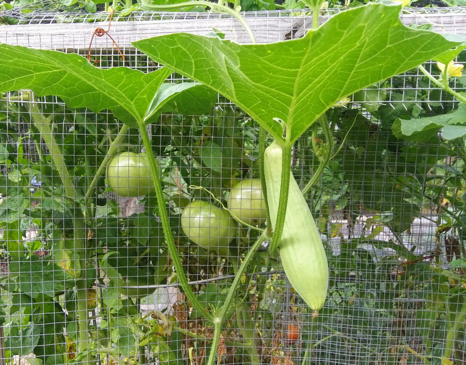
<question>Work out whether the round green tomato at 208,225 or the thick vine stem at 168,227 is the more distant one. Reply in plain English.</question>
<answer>The round green tomato is further.</answer>
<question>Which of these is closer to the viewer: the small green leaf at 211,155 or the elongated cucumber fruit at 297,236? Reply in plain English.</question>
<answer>Going with the elongated cucumber fruit.</answer>
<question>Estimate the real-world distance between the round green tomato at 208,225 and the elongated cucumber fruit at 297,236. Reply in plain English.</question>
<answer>Around 20.7 centimetres.</answer>
